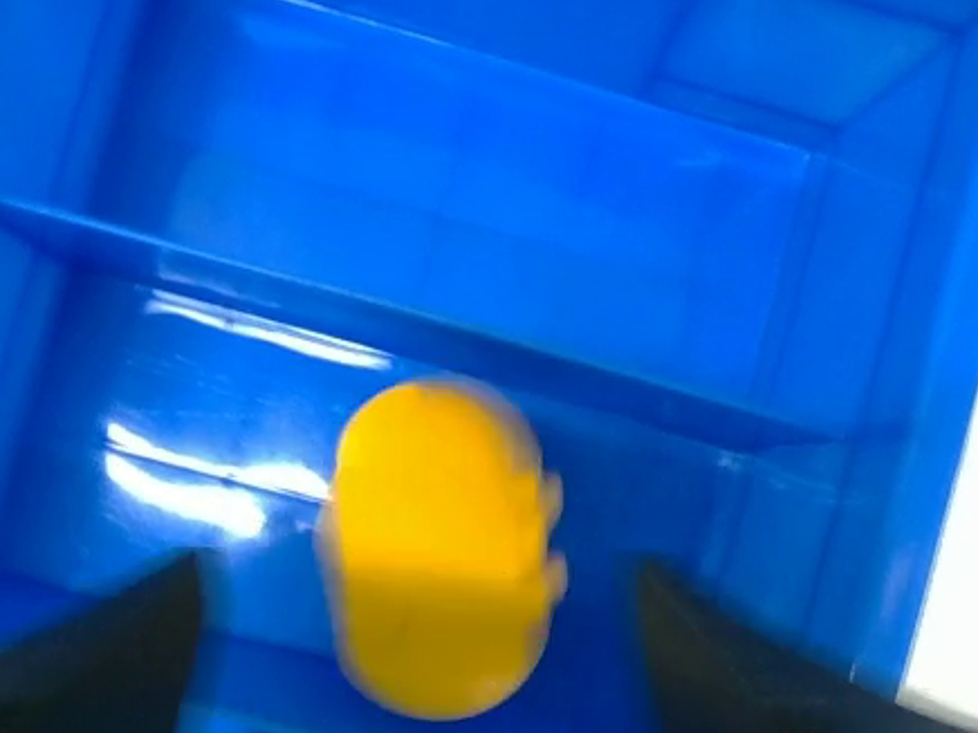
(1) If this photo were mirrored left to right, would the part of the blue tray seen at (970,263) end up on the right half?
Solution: no
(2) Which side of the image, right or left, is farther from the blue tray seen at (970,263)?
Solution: left
